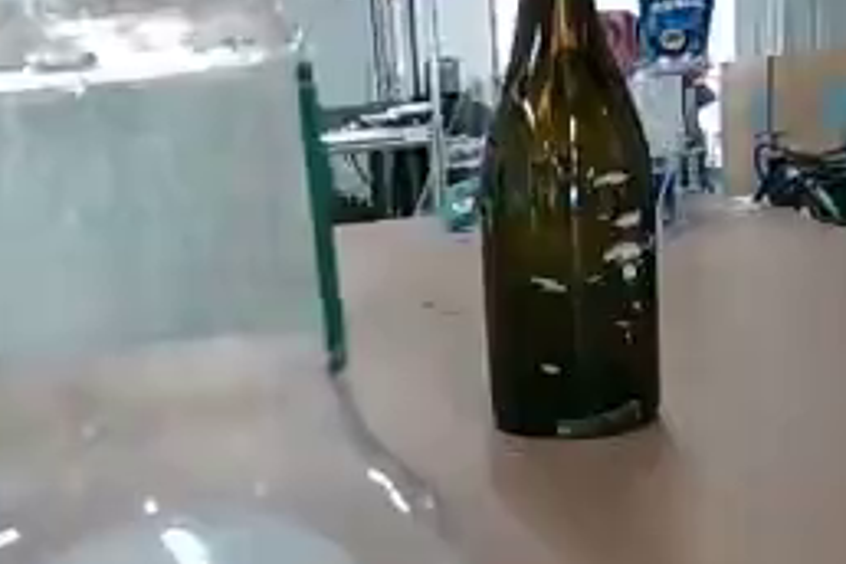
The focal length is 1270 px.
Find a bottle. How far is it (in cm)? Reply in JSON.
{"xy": [565, 175], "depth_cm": 59.5}
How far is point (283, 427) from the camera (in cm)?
10.9
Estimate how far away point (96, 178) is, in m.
0.10
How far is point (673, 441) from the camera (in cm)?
60.3
